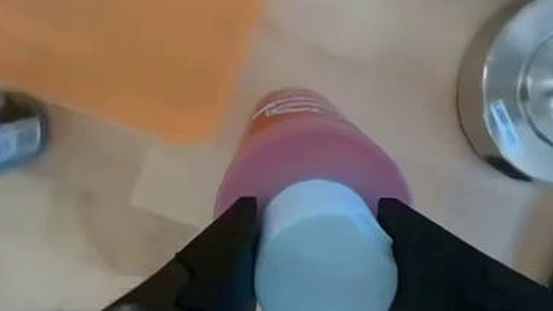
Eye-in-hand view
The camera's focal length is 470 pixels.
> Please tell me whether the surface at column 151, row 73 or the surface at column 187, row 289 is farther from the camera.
surface at column 151, row 73
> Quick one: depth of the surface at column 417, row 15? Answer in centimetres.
31.7
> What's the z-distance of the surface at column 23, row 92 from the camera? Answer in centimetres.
30.0
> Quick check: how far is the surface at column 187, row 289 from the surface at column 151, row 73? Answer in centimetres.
26.1
